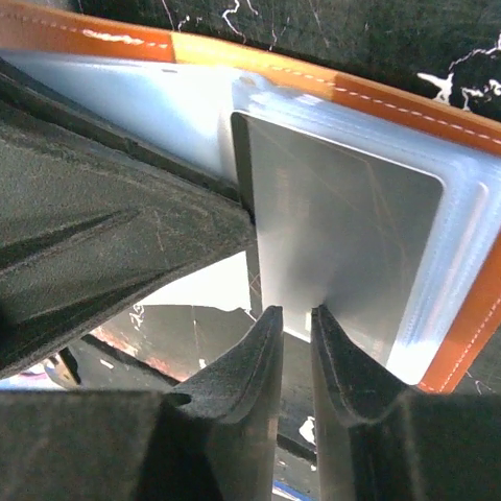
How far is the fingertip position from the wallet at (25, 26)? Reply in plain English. 113 millimeters from the fingertips.
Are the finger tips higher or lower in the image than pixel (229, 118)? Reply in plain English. The finger tips are lower in the image.
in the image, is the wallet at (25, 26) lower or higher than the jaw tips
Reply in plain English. The wallet at (25, 26) is higher in the image.
